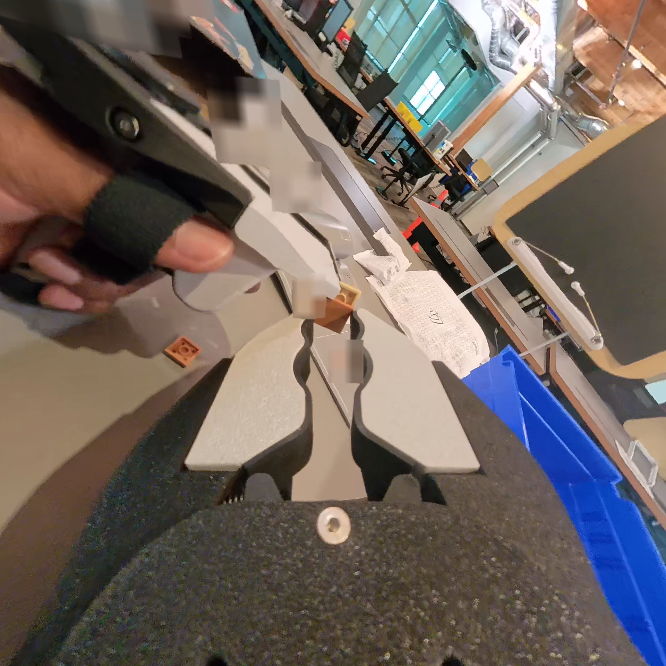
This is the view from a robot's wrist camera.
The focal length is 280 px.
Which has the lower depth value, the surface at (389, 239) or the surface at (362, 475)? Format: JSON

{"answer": "surface at (362, 475)"}

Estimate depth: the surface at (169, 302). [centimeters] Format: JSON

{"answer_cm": 19.4}

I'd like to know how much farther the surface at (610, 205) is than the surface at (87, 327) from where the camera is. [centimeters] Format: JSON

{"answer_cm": 26.5}

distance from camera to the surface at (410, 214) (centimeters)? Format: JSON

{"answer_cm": 459.1}

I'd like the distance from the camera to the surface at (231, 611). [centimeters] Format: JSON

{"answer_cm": 4.0}

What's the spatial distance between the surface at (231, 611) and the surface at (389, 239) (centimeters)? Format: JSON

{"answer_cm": 46.6}

